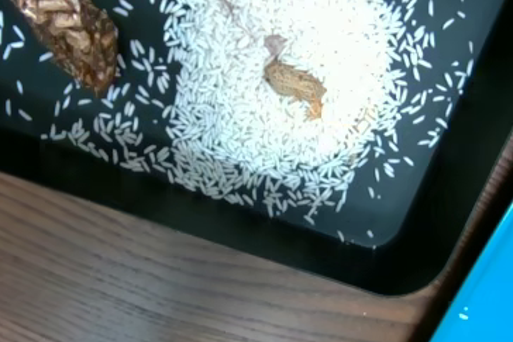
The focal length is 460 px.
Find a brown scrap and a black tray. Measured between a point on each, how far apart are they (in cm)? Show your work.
Brown scrap: at (293, 83), depth ≈ 20.2 cm
Black tray: at (391, 265), depth ≈ 23.1 cm
Difference in the image plane ≈ 9.6 cm
Depth difference = 23.1 − 20.2 = 2.9 cm
Distance = √(difference in the image plane² + depth difference²) = √(9.6² + 2.9²) = 10.0 cm
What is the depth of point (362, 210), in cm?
23.5
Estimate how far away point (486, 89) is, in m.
0.205
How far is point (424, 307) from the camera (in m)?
0.257
